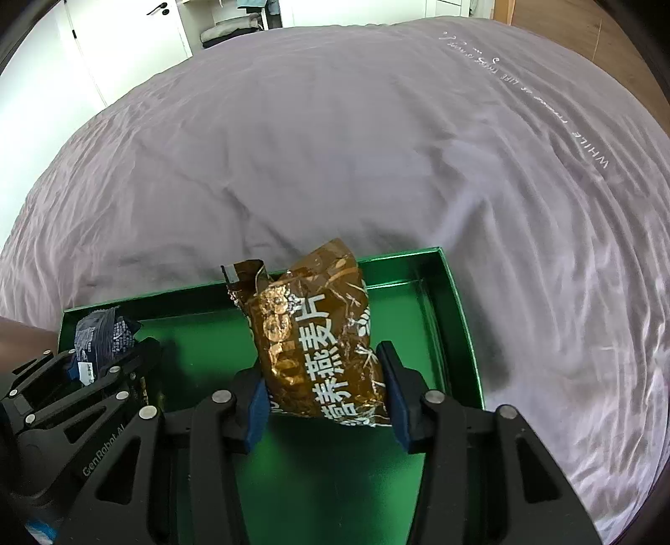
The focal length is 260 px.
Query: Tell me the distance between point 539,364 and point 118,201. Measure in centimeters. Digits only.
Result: 37
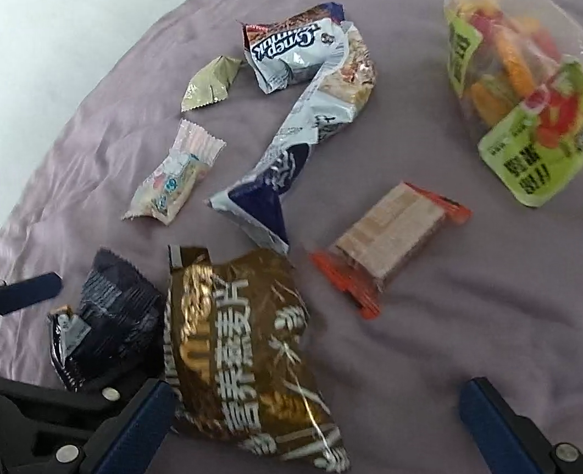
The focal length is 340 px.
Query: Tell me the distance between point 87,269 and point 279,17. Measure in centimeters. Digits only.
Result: 29
